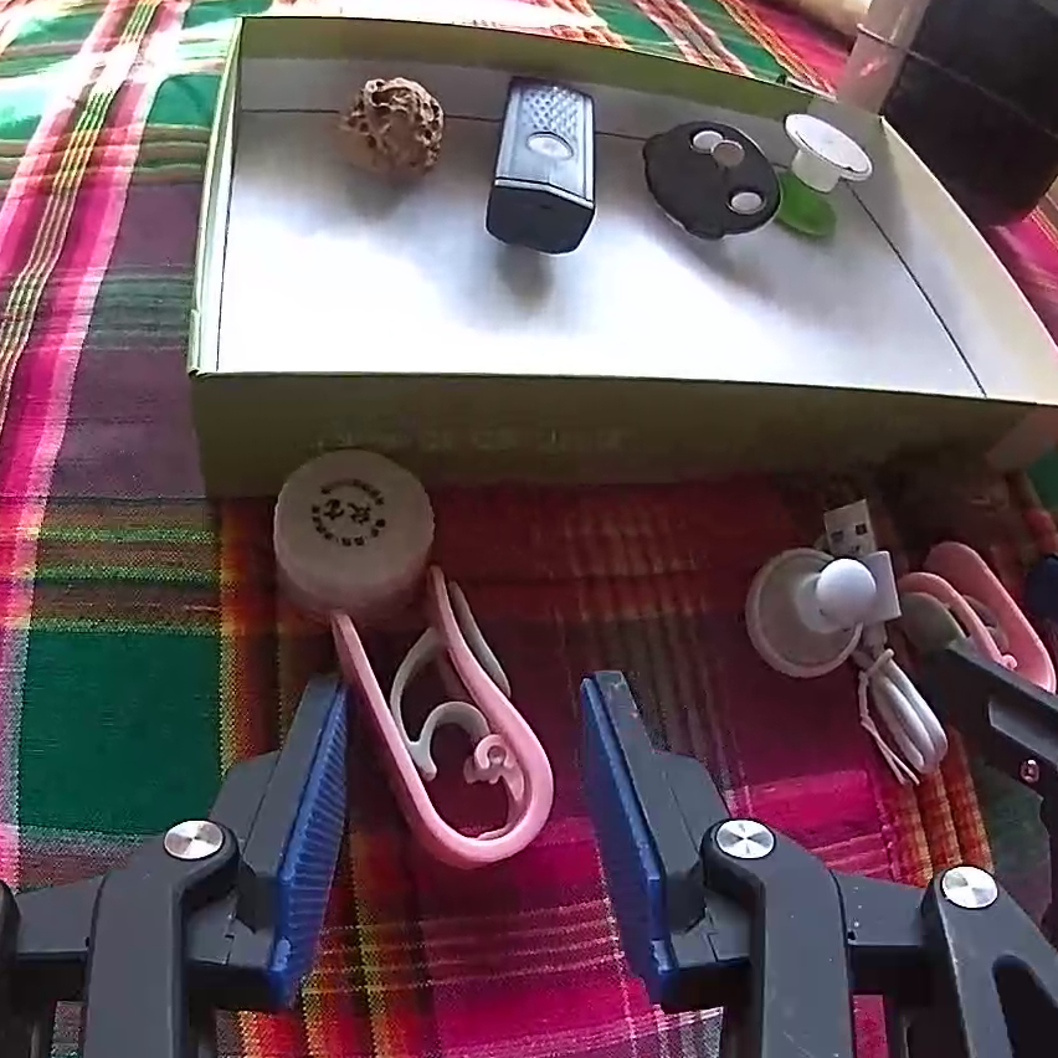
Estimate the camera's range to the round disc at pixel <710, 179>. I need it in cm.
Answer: 21
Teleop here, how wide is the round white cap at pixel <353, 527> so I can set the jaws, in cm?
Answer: 3
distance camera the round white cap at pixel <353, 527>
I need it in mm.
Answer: 125
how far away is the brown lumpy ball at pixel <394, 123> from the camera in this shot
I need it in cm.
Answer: 18
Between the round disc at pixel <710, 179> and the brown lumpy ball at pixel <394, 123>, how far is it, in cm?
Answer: 10
